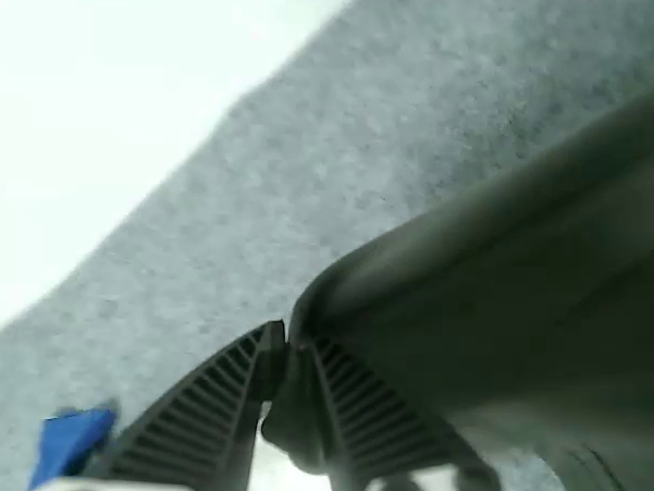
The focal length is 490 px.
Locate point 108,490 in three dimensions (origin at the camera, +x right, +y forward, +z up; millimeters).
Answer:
(-33, 75, -37)

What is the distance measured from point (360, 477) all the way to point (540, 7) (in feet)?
0.675

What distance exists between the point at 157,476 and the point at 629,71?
8.46 inches

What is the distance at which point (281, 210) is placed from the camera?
0.811ft

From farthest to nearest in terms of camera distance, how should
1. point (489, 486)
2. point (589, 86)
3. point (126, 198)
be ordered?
point (126, 198) > point (589, 86) > point (489, 486)

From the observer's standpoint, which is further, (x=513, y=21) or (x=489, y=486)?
(x=513, y=21)

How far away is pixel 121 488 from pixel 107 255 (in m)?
0.227

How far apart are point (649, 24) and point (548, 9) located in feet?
0.124

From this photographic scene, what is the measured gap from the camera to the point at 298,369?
12.3 centimetres

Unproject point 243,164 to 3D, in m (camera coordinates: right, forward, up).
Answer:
(-0.044, 0.256, 0.042)

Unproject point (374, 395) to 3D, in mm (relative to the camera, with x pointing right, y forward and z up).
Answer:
(10, 101, -30)

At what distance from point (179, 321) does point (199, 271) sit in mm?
29

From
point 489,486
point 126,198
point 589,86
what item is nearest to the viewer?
point 489,486

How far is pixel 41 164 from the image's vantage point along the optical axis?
0.301 metres

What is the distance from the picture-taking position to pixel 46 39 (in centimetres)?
28.9

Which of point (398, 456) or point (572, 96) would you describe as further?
point (572, 96)

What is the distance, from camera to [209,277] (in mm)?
256

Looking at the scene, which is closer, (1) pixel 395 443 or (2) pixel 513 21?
(1) pixel 395 443

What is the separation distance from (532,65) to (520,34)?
0.016 metres

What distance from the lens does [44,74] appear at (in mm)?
296

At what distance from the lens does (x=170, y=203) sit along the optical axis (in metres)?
0.269

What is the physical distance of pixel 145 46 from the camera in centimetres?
27.9

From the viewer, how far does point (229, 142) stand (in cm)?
26.0
